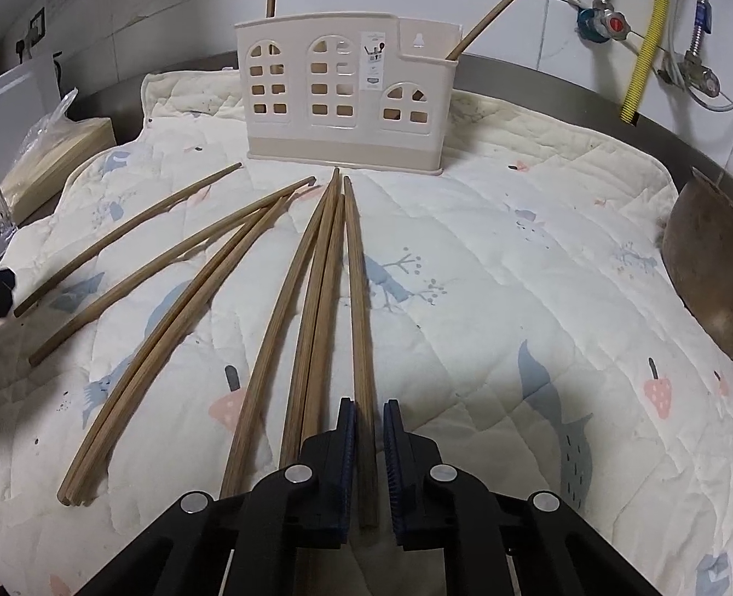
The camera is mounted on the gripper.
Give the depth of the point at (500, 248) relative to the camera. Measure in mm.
208mm

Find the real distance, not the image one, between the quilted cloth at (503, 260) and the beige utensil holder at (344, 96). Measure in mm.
182mm

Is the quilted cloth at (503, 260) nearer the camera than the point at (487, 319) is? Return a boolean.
false

